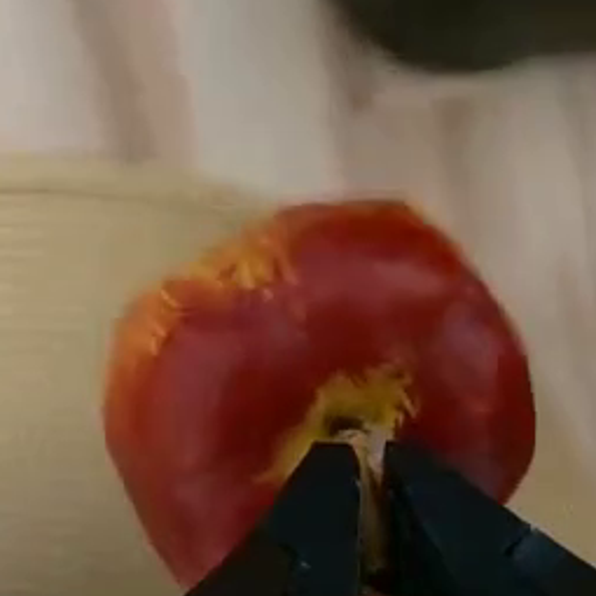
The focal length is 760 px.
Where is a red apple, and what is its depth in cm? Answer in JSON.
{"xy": [328, 328], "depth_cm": 10.6}
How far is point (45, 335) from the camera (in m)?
0.22
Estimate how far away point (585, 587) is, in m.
0.06
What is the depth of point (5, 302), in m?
0.22
